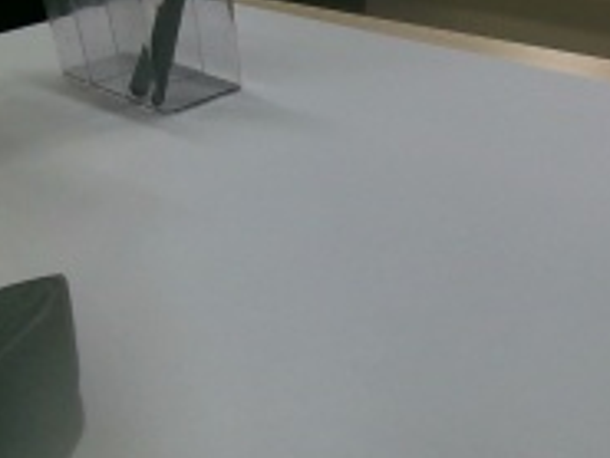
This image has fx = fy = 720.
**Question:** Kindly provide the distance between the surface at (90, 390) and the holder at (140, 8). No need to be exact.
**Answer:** Roughly 24 cm.

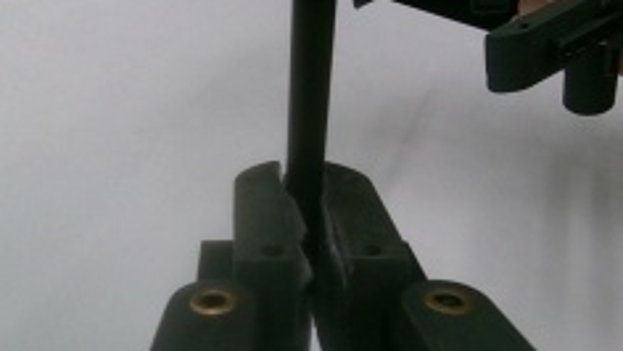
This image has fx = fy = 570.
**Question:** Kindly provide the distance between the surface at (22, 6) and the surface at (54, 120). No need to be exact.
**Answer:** Roughly 14 cm.

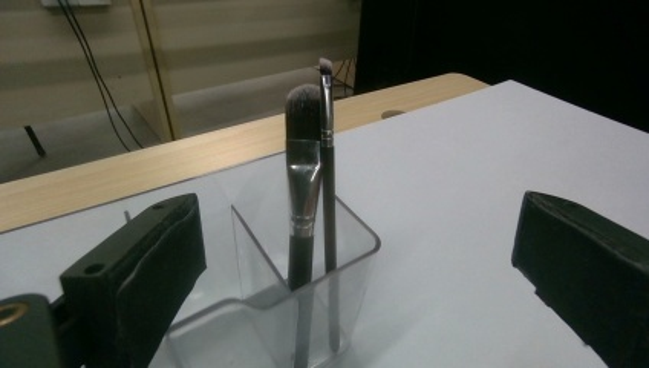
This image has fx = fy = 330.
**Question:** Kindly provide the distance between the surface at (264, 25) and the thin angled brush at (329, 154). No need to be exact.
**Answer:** Roughly 144 cm.

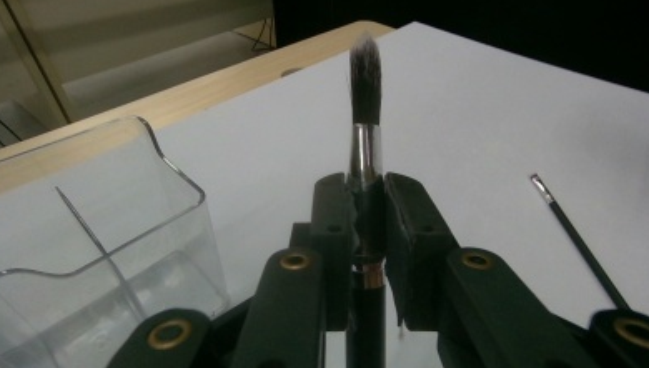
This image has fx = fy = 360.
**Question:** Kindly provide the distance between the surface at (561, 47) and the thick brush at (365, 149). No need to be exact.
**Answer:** Roughly 98 cm.

